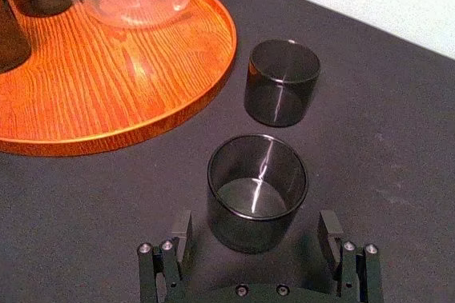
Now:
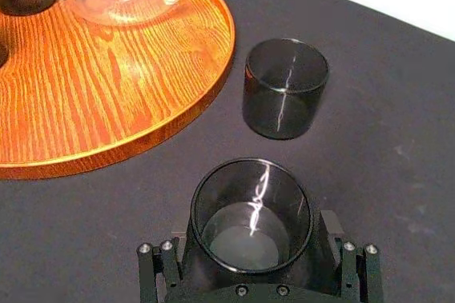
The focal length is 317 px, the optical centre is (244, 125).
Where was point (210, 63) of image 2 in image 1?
[214, 62]
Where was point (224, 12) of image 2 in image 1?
[227, 19]
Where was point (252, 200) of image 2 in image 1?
[256, 176]
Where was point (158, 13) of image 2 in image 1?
[166, 18]
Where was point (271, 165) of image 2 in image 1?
[274, 140]
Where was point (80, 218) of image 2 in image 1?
[105, 189]
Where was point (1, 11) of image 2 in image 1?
[22, 12]
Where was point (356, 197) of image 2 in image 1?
[344, 175]
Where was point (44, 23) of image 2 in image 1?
[62, 24]
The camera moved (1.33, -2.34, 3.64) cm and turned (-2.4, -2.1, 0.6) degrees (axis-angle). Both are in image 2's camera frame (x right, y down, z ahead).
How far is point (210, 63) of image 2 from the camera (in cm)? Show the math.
Same point in image 1: (214, 62)
Lens distortion: small
Corrected for the turn = (214, 62) rotated by (2.4, 2.1, -0.6) degrees = (225, 49)
Disparity in x = 225 - 210 = 15 px
Pixels from centre = 225 - 244 = -19 px
Depth = (focal length * move right - pixels from centre * move ahead) / disparity = (317 * 1.33 - (-19) * 3.64) / 15 = (421.61 - (-69.16)) / 15 = 490.77 / 15 = 32.7 cm
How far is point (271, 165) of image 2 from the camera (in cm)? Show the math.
Same point in image 1: (274, 140)
Lens distortion: small
Corrected for the turn = (274, 140) rotated by (2.4, 2.1, -0.6) degrees = (286, 126)
Disparity in y = 126 - 165 = -39 px
Pixels from centre = 126 - 125 = 1 px
Depth = (focal length * move down - pixels from centre * move ahead) / disparity = (317 * (-2.34) - 1 * 3.64) / (-39) = (-741.78 - 3.64) / (-39) = -745.42 / (-39) = 19.1 cm
